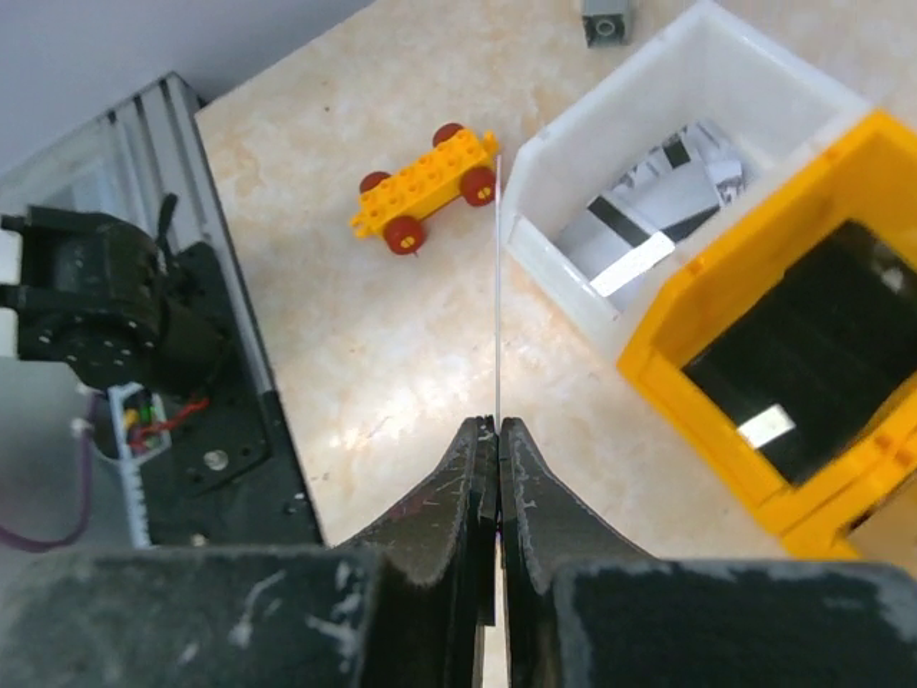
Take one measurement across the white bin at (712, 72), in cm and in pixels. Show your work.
True size ≈ 18.4 cm
Opposite edges: (538, 282), (780, 46)
Size in the image = √((780 − 538)² + (282 − 46)²) = 338 px
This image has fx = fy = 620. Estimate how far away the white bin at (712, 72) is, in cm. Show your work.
Depth = focal length × true size ÷ size in the image = 620 × 18.4 ÷ 338 = 33.8 cm
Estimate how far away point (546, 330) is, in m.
0.40
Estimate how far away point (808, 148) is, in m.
0.31
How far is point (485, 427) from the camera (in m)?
0.14
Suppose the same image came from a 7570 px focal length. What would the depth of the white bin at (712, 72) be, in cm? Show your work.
Depth = focal length × true size ÷ size in the image = 7570 × 18.4 ÷ 338 = 412.1 cm
